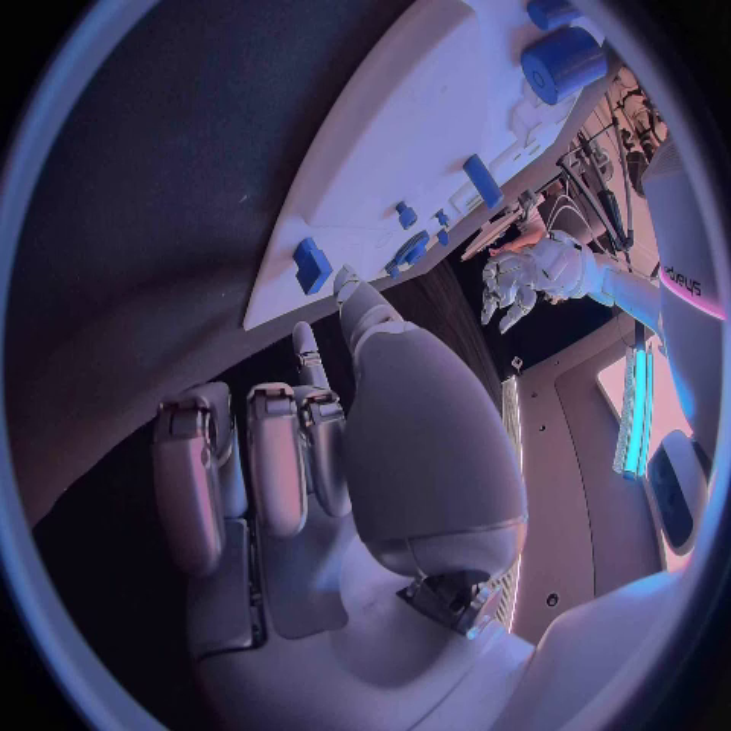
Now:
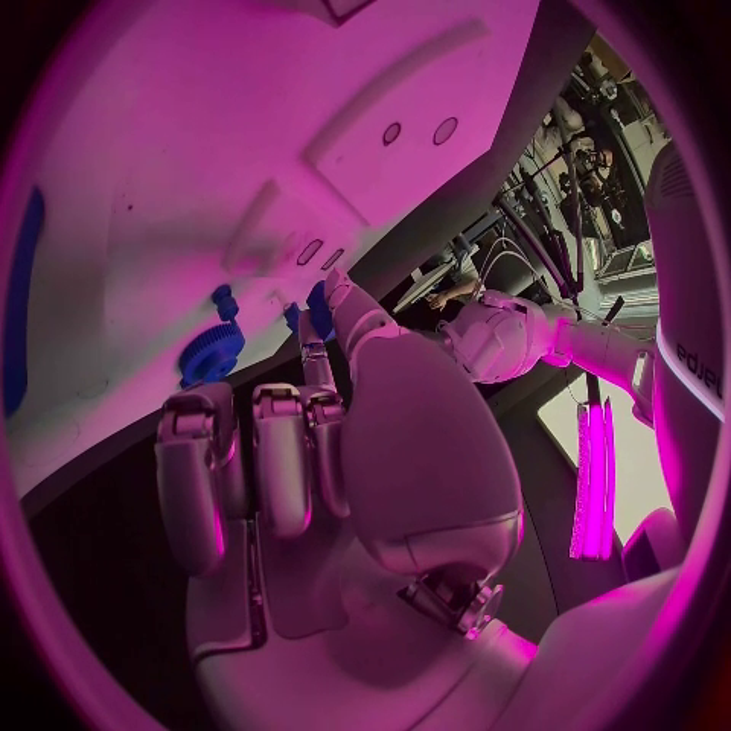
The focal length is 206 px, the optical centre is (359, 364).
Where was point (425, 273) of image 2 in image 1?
[492, 222]
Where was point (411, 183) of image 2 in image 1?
[514, 169]
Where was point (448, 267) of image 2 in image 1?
[515, 216]
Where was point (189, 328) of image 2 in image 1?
[418, 226]
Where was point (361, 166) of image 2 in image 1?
[503, 167]
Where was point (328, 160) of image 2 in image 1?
[496, 167]
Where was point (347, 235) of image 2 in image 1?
hidden
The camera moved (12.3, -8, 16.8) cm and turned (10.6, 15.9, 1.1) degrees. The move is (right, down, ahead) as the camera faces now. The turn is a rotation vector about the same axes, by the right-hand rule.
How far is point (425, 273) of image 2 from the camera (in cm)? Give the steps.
Same point in image 1: (492, 222)
Lens distortion: too large to triangulate
Depth ≈ 147.1 cm
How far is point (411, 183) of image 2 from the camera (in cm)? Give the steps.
Same point in image 1: (514, 169)
Lens distortion: too large to triangulate
Depth ≈ 14.7 cm
